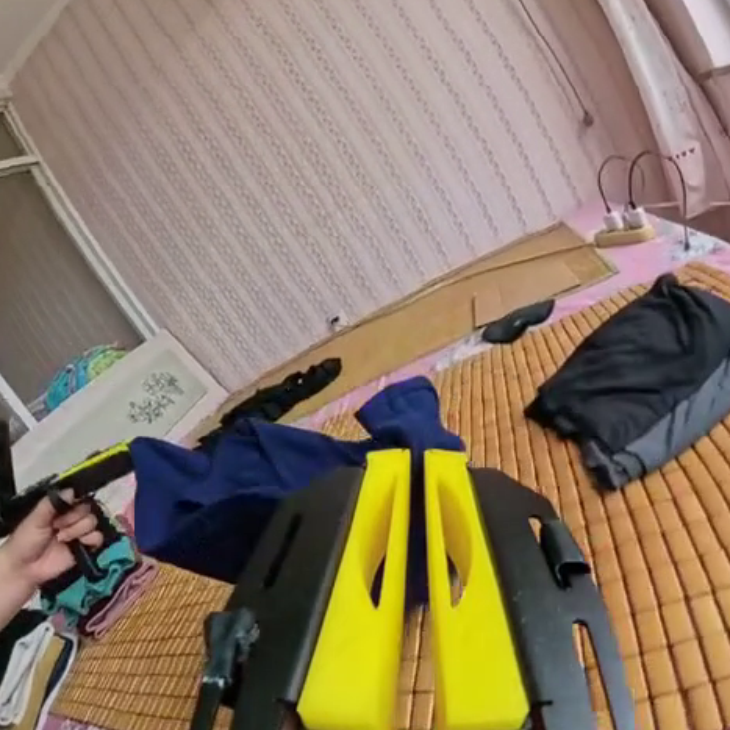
Input: For this image, is the camera closer to the spot at pixel <662, 486> or not, when compared with the spot at pixel <557, 447>? Answer yes or no.
Output: Yes
Input: For this image, is the camera closer to the spot at pixel <60, 341> or not, when compared with the spot at pixel <349, 218>? Answer yes or no.
Output: No
Input: For this image, is the camera closer to the spot at pixel <558, 174> or not, when compared with the spot at pixel <239, 239>? Answer yes or no.
Output: Yes
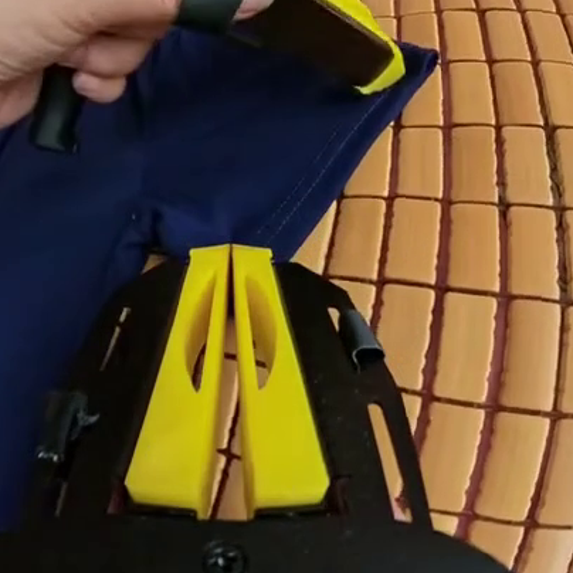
Input: For this image, is the camera closer to the spot at pixel <24, 336> or not, when compared with the spot at pixel <345, 549>? Answer yes or no.
Output: No
Input: For this image, is the camera closer to the spot at pixel <328, 30> or not, when compared with the spot at pixel <108, 230>? Answer yes or no.
Output: Yes
